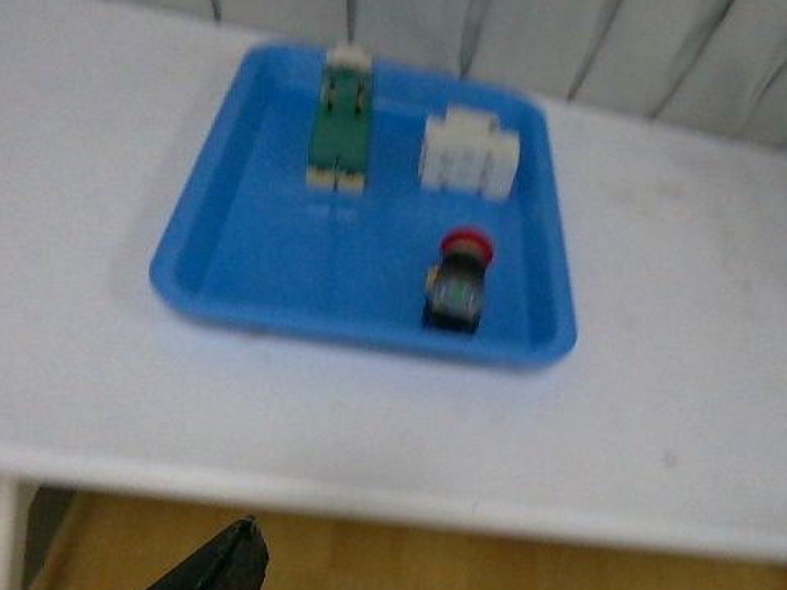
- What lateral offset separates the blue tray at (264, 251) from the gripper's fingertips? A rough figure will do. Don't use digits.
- left by six inches
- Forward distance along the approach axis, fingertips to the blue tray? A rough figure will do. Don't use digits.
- fourteen inches
